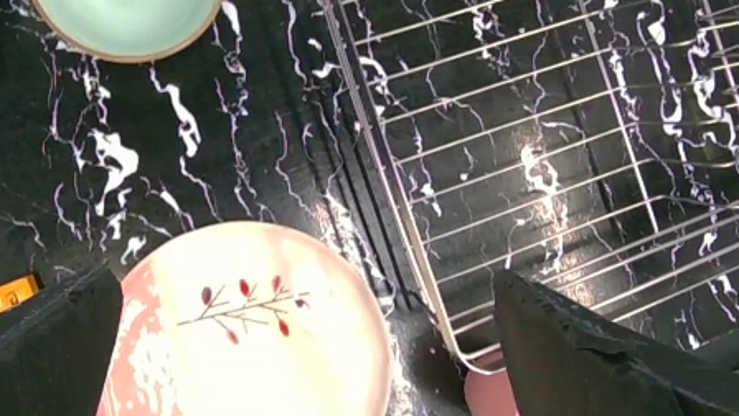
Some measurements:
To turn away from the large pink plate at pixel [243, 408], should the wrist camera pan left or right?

right

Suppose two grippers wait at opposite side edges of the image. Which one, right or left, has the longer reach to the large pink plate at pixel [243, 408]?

right

